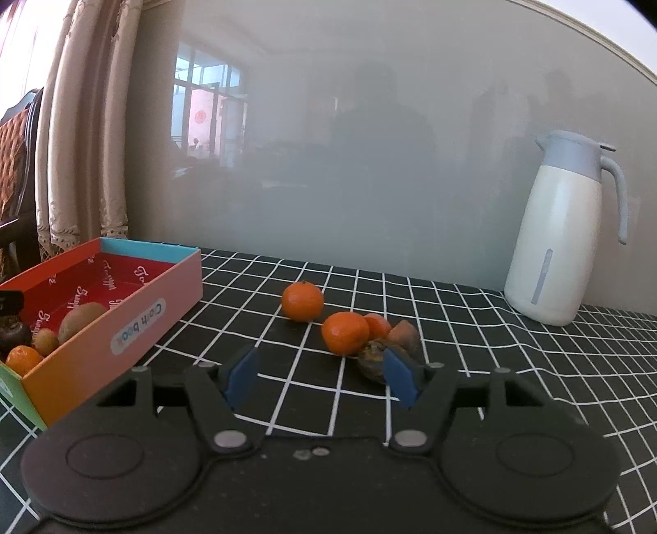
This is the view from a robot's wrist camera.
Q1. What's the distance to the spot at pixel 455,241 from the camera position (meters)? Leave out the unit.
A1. 0.438

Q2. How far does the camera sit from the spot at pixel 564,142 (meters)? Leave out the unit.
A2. 0.269

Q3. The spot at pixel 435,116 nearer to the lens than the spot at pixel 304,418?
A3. Nope

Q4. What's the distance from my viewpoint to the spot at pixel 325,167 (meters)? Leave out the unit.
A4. 0.436

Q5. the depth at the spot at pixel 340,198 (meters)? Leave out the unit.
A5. 0.449

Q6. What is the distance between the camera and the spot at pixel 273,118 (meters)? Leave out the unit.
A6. 0.421

